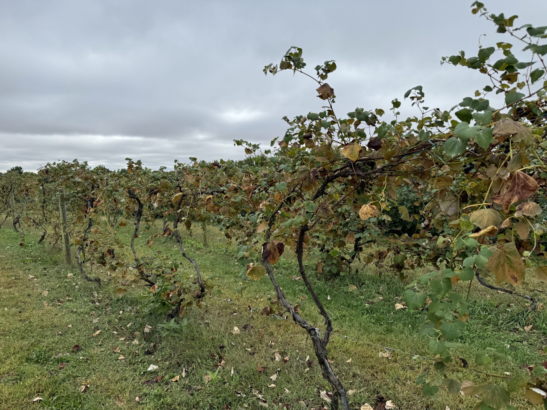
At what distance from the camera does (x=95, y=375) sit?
2668mm

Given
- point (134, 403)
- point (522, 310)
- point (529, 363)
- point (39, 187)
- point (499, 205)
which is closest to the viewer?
point (499, 205)

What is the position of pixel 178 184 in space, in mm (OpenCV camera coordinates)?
(-1048, -224, 3064)

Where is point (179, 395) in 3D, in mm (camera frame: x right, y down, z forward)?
(-823, 1679, 2449)

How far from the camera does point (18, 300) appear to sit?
13.6 feet

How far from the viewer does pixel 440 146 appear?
137cm

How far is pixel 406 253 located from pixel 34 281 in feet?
19.9

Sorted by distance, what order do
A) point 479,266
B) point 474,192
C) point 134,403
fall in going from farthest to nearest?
point 134,403
point 474,192
point 479,266

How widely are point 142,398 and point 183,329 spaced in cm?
92

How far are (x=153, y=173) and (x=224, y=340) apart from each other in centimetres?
213

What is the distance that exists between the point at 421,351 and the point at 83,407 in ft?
10.9

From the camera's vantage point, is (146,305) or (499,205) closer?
(499,205)

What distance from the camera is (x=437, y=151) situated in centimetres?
151

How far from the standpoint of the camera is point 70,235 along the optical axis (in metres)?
5.62

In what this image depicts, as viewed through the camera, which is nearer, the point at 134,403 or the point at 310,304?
the point at 134,403

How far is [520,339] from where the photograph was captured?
3385 millimetres

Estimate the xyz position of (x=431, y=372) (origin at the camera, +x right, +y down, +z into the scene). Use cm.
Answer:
(155, 164, 273)

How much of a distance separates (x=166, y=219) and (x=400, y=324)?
3334 mm

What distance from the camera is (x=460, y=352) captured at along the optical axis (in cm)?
304

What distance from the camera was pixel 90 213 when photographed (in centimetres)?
352

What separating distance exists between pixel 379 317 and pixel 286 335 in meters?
1.47

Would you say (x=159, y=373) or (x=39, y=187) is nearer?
(x=159, y=373)

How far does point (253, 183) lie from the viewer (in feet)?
8.29
